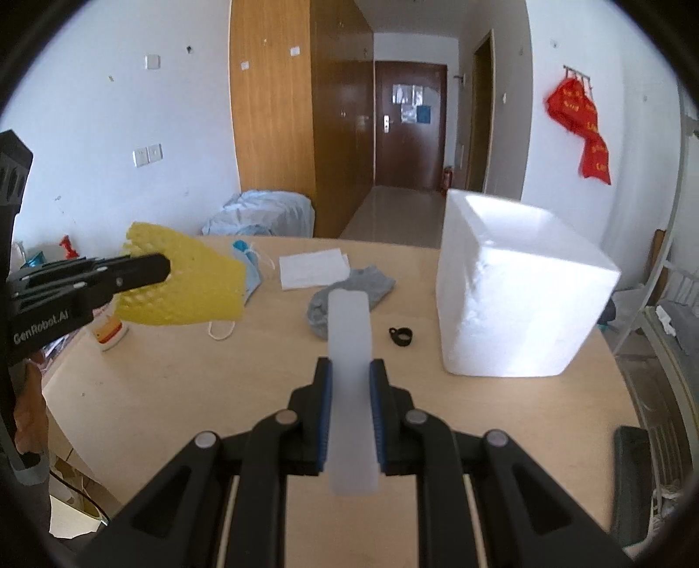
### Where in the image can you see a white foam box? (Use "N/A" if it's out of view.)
(519, 284)

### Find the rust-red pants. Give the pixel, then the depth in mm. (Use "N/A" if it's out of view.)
N/A

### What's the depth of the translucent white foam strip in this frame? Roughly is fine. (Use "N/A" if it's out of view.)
Around 124 mm

